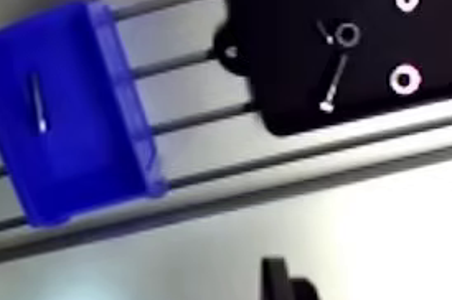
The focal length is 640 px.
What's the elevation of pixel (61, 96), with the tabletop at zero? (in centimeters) 0.0 centimeters
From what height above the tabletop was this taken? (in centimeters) 49.8 centimeters
